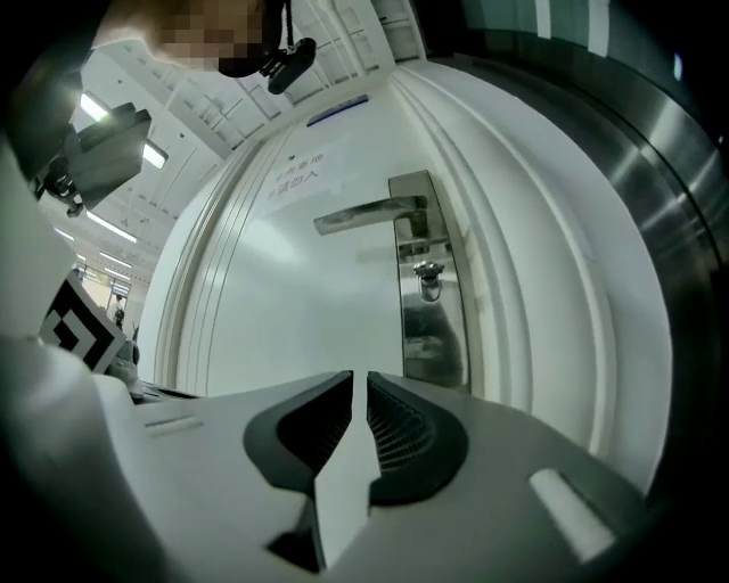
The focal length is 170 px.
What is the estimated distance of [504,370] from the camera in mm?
118

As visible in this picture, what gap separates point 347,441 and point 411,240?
259 mm

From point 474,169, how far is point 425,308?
0.641ft

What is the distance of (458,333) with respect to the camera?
0.16m

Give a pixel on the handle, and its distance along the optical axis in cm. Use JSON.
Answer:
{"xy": [371, 214], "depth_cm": 17.6}

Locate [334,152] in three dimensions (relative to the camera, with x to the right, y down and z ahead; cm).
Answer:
(-7.6, -36.0, 38.5)

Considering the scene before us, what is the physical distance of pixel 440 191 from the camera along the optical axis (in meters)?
0.22

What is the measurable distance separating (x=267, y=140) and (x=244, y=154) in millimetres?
175

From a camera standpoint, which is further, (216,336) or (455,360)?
(216,336)

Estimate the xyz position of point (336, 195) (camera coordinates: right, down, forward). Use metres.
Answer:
(-0.051, -0.179, 0.310)

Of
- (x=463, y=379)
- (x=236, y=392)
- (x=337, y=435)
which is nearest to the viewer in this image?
(x=337, y=435)

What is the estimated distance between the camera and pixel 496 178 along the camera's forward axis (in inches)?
6.18

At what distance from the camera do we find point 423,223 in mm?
178

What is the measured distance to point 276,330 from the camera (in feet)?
0.84

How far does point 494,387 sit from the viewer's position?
123mm

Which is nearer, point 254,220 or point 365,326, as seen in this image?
point 365,326

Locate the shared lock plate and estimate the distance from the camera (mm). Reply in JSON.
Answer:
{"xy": [427, 290], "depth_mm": 182}

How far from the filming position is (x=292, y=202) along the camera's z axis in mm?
367

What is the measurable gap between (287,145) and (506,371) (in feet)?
3.06
